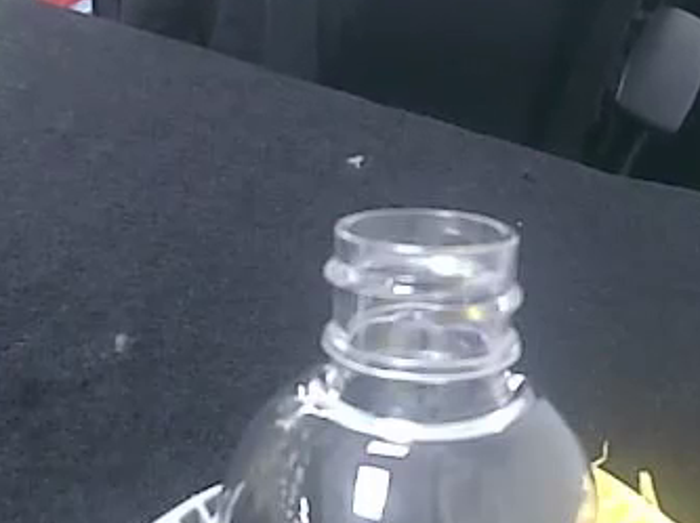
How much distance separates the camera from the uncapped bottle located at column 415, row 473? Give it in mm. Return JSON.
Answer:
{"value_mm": 94}
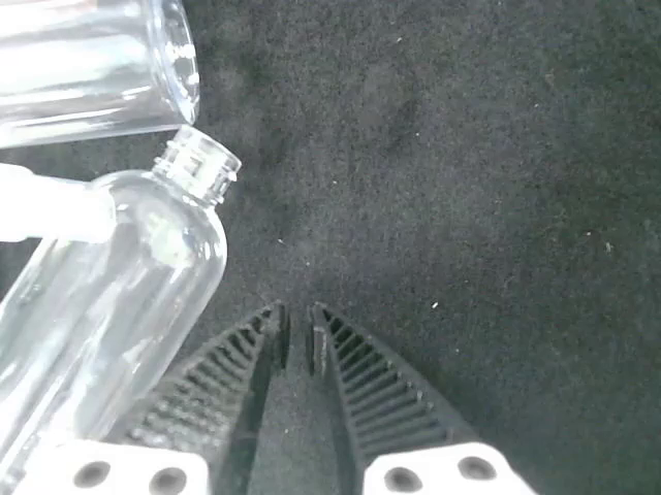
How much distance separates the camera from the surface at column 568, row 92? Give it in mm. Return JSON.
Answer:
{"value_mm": 138}
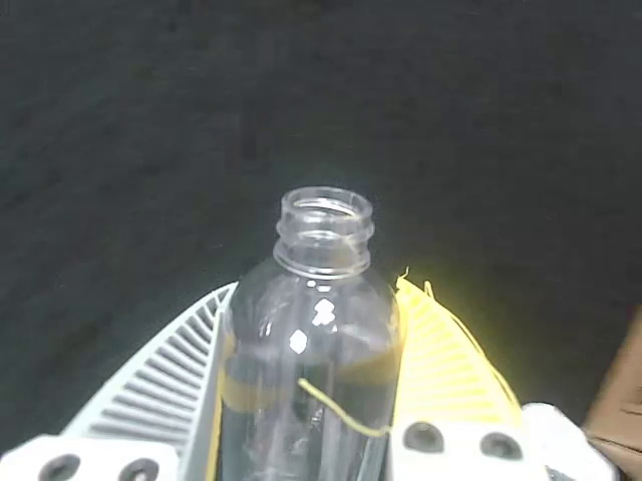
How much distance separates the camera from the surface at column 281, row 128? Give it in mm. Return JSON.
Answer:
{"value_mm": 205}
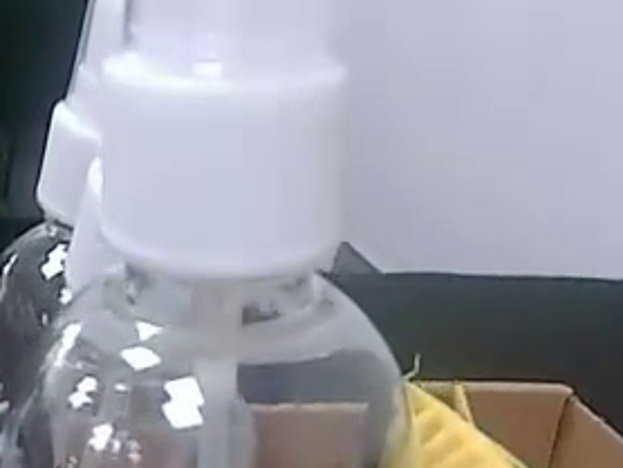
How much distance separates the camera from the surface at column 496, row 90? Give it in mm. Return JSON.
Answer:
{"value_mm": 1232}
